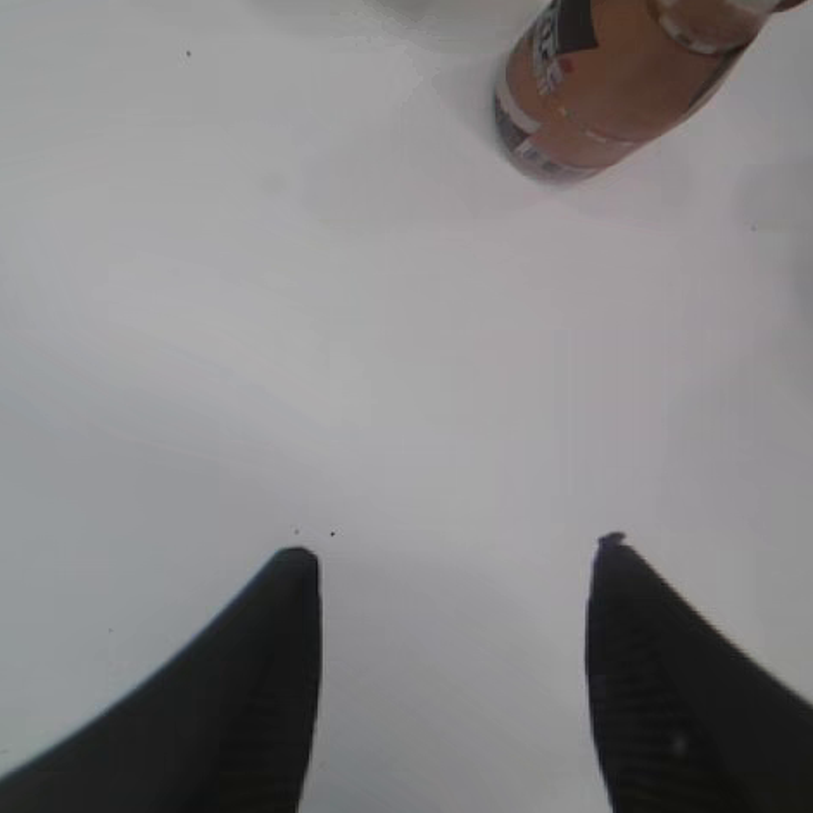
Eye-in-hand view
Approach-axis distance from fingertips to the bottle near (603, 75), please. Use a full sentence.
Along the tool axis, the bottle near (603, 75) sits beyond the tool tip by 164 mm.
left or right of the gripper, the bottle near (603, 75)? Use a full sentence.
The bottle near (603, 75) lies to the gripper's right.
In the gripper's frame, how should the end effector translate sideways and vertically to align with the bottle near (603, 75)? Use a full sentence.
The sideways and vertical offset from the gripper's axis to the bottle near (603, 75) is 44 mm to the right and 68 mm up.
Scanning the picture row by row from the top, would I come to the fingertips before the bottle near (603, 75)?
No.
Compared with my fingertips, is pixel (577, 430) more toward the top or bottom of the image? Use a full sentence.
Pixel (577, 430) is closer to the top edge than the fingertips.
